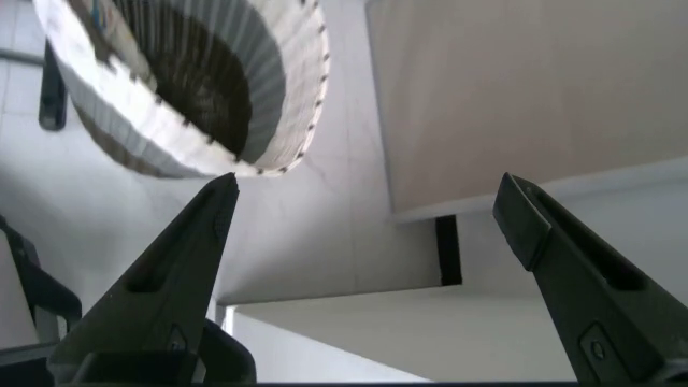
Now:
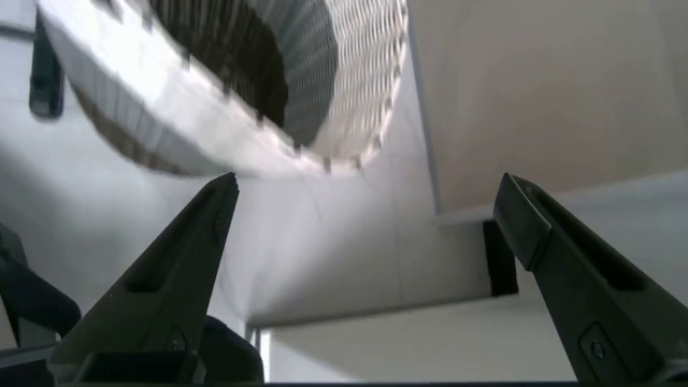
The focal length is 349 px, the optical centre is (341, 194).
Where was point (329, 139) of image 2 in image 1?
[274, 149]
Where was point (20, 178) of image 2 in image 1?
[31, 178]
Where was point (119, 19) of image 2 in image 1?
[114, 74]
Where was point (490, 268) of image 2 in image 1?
[441, 260]
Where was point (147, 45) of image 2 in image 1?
[132, 92]
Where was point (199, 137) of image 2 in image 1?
[172, 150]
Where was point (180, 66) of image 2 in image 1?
[154, 105]
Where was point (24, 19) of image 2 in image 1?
[34, 49]
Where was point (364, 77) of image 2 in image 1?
[300, 104]
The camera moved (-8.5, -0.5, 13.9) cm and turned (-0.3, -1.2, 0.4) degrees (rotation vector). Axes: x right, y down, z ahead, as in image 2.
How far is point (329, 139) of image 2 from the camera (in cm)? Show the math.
Same point in image 1: (274, 149)
Lens distortion: small
Without the rotation = (274, 149) rotated by (0.3, 1.2, -0.4) degrees = (281, 148)
Shift in x = 281 - 329 = -48 px
Pixels from centre = 281 - 341 = -60 px
Depth = (focal length * move right - pixels from centre * move ahead) / shift = (349 * (-8.5) - (-60) * 13.9) / (-48) = (-2966.5 - (-834)) / (-48) = -2132.5 / (-48) = 44.4 cm
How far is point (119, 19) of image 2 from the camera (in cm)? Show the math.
Same point in image 1: (114, 74)
Lens distortion: small
Without the rotation = (114, 74) rotated by (0.3, 1.2, -0.4) degrees = (123, 75)
Shift in y = 75 - 19 = 56 px
Pixels from centre = 75 - 194 = -119 px
Depth = (focal length * move down - pixels from centre * move ahead) / shift = (349 * (-0.5) - (-119) * 13.9) / 56 = (-174.5 - (-1654.1)) / 56 = 1479.6 / 56 = 26.4 cm
